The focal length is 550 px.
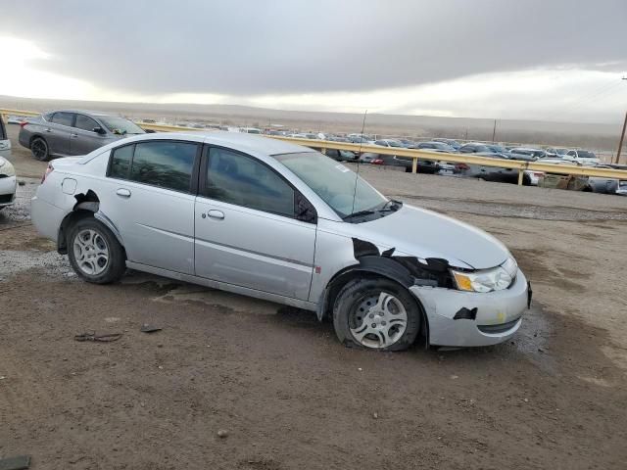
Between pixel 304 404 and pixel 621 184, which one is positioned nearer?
pixel 304 404

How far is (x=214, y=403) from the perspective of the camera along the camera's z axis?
343 centimetres

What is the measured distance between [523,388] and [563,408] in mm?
316

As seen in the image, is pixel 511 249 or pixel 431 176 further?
pixel 431 176

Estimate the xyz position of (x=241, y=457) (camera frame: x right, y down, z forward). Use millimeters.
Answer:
(-385, 1193, 2926)

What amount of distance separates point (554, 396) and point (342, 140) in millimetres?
38445

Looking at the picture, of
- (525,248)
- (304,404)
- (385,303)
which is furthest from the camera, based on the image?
(525,248)

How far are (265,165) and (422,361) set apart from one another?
82.1 inches

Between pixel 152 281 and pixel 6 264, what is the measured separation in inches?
68.0

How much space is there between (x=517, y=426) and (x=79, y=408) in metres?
2.69

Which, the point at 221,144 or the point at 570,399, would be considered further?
the point at 221,144

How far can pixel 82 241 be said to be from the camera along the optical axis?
546 centimetres

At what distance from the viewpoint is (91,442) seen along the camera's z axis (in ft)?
9.76

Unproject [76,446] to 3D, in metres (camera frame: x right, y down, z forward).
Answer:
(-1.27, 1.13, 2.93)

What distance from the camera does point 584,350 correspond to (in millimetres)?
4746

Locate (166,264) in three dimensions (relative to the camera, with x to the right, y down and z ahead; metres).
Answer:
(-1.37, 0.28, 5.07)

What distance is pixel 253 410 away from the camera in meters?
3.39

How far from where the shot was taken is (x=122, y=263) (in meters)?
5.35

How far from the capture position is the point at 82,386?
3.55 metres

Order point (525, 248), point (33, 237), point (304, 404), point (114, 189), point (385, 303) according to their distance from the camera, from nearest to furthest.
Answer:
point (304, 404)
point (385, 303)
point (114, 189)
point (33, 237)
point (525, 248)

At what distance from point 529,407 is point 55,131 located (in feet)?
47.8

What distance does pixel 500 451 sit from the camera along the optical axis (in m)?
3.14

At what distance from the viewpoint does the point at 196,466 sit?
2.83m
